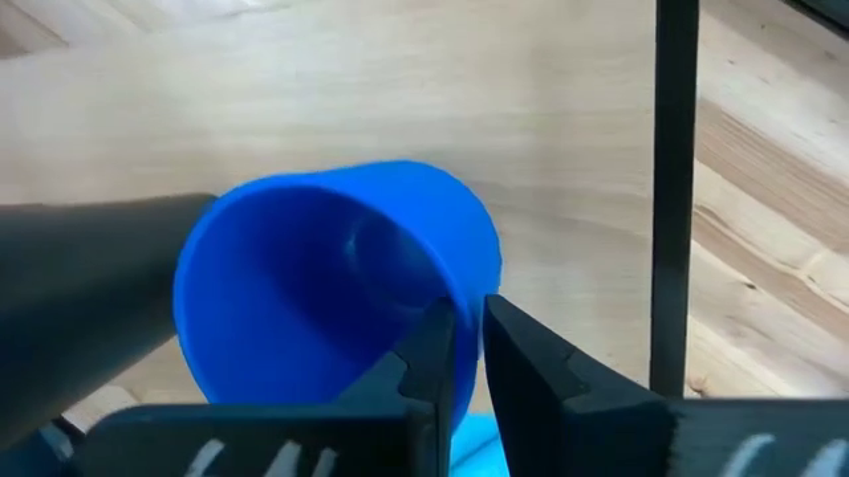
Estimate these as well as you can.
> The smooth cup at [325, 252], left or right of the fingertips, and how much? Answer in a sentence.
The lateral shift required before the jaws line up with the smooth cup at [325, 252] is 51 mm to the left.
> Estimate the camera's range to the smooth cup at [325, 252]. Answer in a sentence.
The smooth cup at [325, 252] sits 163 mm from the camera.
